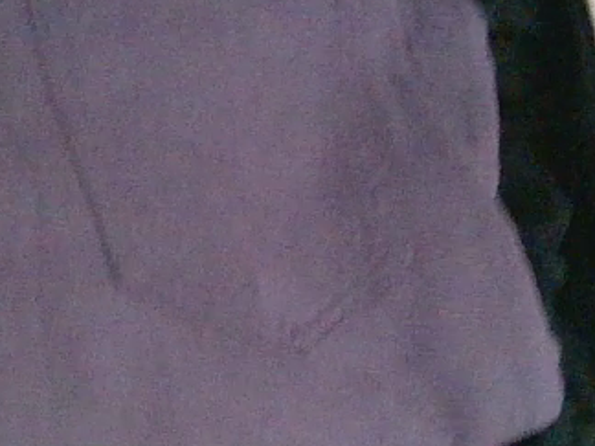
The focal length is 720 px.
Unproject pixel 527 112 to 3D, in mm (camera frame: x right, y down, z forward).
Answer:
(110, -52, 355)

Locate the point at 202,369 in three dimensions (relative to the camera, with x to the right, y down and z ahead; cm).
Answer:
(-2.7, 4.2, 20.3)

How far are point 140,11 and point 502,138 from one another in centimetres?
18.6

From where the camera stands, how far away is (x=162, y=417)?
0.623 ft

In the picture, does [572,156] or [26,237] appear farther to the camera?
[572,156]

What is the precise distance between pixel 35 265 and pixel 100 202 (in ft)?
0.094

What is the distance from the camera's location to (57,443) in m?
0.167

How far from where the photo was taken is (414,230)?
0.263 meters

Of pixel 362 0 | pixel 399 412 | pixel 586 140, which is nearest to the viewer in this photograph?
pixel 399 412

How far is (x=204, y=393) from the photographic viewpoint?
0.201 meters

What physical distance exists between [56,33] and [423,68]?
0.488 feet

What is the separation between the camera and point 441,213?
26.8 centimetres

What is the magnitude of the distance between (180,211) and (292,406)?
6.9 cm

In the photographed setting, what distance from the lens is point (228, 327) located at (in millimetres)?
213

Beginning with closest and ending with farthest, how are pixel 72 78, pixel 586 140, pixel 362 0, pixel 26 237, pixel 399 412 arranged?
1. pixel 26 237
2. pixel 72 78
3. pixel 399 412
4. pixel 362 0
5. pixel 586 140

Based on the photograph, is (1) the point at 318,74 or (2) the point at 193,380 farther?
(1) the point at 318,74

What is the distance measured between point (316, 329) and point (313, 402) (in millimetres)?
24

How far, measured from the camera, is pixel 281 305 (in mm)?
228

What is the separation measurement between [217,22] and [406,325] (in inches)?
4.79

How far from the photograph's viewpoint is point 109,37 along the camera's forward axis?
0.219 meters

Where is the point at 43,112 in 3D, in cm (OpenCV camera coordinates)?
(-7.1, -3.1, 19.8)

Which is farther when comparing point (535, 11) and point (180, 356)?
point (535, 11)

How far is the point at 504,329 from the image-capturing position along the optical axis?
260mm
